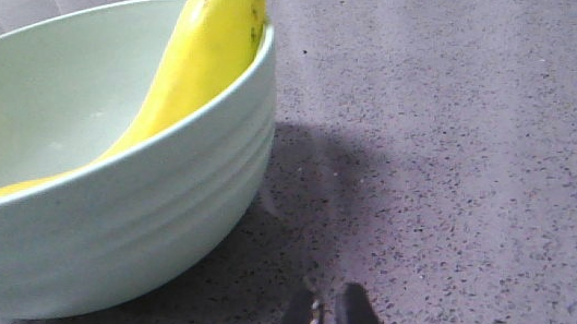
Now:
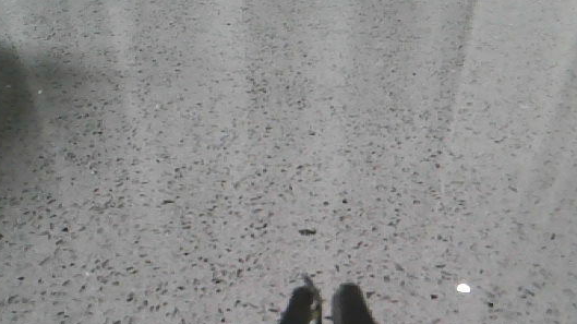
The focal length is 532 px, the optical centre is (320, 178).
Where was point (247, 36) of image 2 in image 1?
[553, 112]
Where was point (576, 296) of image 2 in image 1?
out of view
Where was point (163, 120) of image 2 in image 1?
[479, 220]
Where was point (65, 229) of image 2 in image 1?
out of view
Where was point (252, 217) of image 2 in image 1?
out of view
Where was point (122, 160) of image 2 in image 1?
[447, 267]
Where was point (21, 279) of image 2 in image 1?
out of view
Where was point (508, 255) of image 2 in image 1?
out of view
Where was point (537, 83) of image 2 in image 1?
out of view
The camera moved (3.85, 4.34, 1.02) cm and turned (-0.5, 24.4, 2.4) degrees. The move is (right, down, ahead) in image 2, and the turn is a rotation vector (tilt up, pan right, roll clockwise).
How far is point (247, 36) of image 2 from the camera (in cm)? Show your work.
Same point in image 1: (553, 112)
Lens distortion: small
Without the rotation = (553, 112) rotated by (0.5, -24.4, -2.4) degrees = (310, 109)
Disparity in y = 109 - 36 = 73 px
Pixels from centre = 109 - 178 = -69 px
Depth = (focal length * move down - pixels from centre * move ahead) / disparity = (532 * 4.34 - (-69) * 1.02) / 73 = (2308.88 - (-70.38)) / 73 = 2379.26 / 73 = 32.6 cm
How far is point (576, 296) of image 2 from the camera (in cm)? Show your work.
Same point in image 1: out of view, so can't triangulate
Depth by eye: about 17.4 cm
